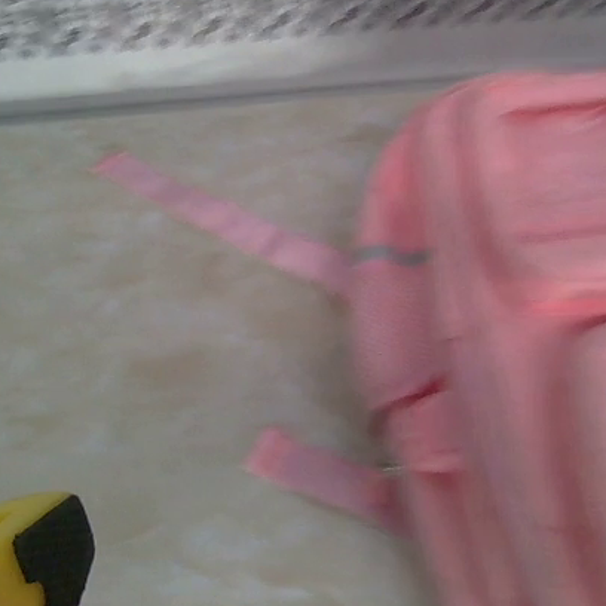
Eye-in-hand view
What left-right shift would put the TCP in line with the loose strap at pixel [315, 474]?
Left: 3.2 centimetres.
How far in the gripper's pointing direction does the loose strap at pixel [315, 474] lie beyond the fingertips?
17.6 centimetres.
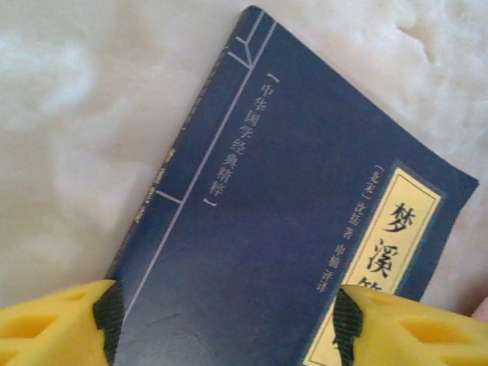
What left-right shift would put the TCP in line with the blue book at pixel [295, 205]?
Right: 2.5 centimetres.
How far in the gripper's pointing direction does the blue book at pixel [295, 205] lie beyond the fingertips?
3.2 centimetres.
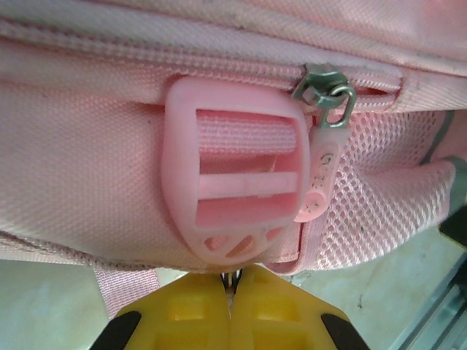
What left-right shift would put the TCP in line with the metal zip slider?
Right: 2.2 centimetres.
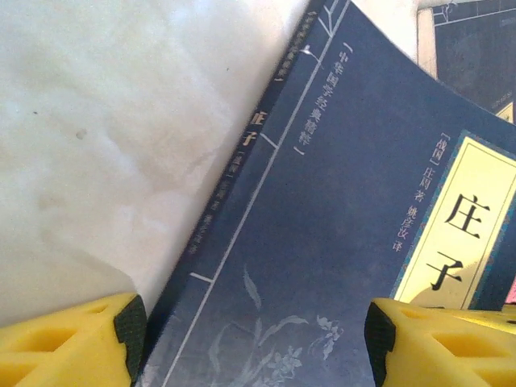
What left-right shift would put the TCP in line with the blue book at pixel [322, 241]?
Right: 2.5 centimetres.
